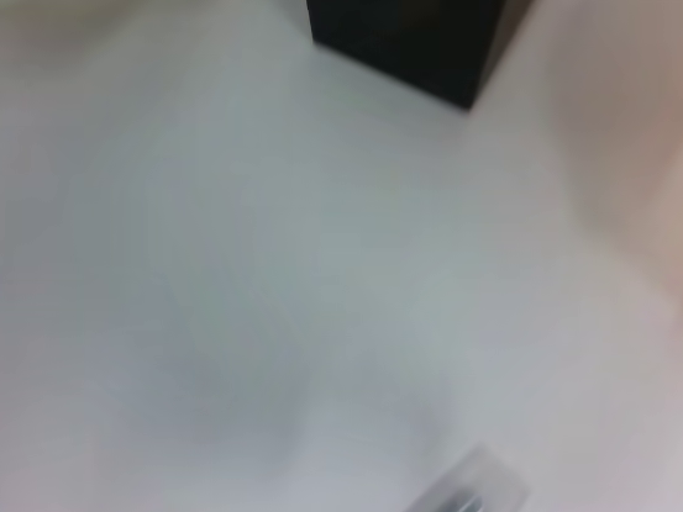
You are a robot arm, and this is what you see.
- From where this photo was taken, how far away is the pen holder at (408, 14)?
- roughly 25.0 cm
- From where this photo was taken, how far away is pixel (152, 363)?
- roughly 28.2 cm
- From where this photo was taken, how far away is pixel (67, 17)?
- roughly 31.6 cm
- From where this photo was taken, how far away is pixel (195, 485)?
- roughly 27.1 cm
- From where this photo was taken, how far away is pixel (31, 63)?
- roughly 31.2 cm
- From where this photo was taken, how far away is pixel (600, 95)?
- roughly 29.5 cm
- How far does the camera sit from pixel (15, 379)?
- roughly 28.3 cm
